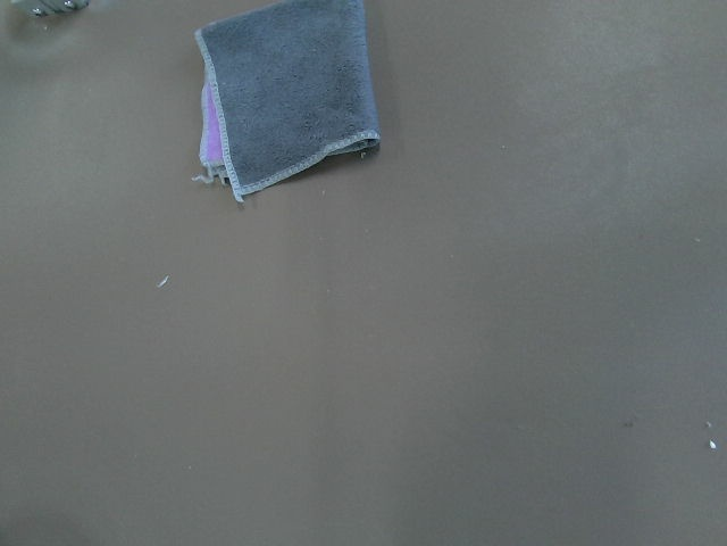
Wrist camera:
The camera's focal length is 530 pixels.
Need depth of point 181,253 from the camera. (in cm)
37.1 centimetres, roughly.
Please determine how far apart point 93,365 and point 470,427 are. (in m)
The distance is about 0.268 metres.
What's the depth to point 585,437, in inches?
10.8 inches or so.
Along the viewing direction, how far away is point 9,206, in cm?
Estimated at 43.1 centimetres.
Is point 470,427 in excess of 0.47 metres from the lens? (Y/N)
N.
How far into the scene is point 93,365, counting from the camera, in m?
0.377 metres.
